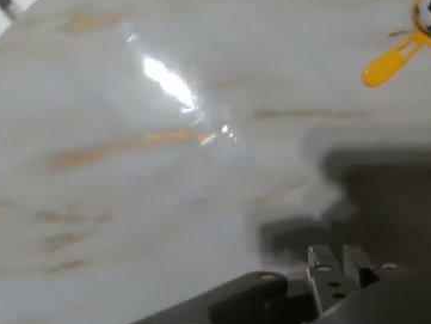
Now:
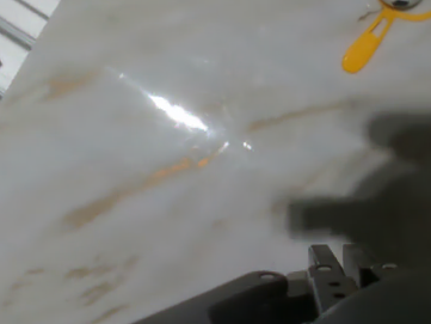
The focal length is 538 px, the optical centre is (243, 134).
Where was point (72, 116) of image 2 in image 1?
[82, 55]
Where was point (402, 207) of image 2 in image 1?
[383, 228]
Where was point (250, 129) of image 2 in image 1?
[253, 117]
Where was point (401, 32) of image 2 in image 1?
[426, 60]
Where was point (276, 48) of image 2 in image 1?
[302, 42]
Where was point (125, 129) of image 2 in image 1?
[132, 82]
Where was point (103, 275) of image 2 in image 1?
[72, 221]
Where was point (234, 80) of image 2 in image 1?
[253, 63]
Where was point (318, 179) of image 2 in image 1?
[309, 181]
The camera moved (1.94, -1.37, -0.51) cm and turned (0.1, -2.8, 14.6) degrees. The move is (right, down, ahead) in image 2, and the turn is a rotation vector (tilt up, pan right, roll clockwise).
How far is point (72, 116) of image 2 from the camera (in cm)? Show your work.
In image 1: (82, 55)
Lens distortion: small
With the camera's turn undone = (82, 55) rotated by (-0.1, 2.8, -14.6) degrees = (96, 96)
Parallax in x = 96 - 72 = 24 px
Pixels from centre = 96 - 243 = -147 px
Depth = (focal length * move right - pixels from centre * move ahead) / parallax = (538 * 1.94 - (-147) * (-0.51)) / 24 = (1043.72 - 74.97) / 24 = 968.75 / 24 = 40.4 cm
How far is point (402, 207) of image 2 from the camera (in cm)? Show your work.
In image 1: (383, 228)
Lens distortion: small
With the camera's turn undone = (383, 228) rotated by (-0.1, 2.8, -14.6) degrees = (431, 188)
Parallax in x = 431 - 402 = 29 px
Pixels from centre = 431 - 243 = 188 px
Depth = (focal length * move right - pixels from centre * move ahead) / parallax = (538 * 1.94 - 188 * (-0.51)) / 29 = (1043.72 - (-95.88)) / 29 = 1139.6 / 29 = 39.3 cm
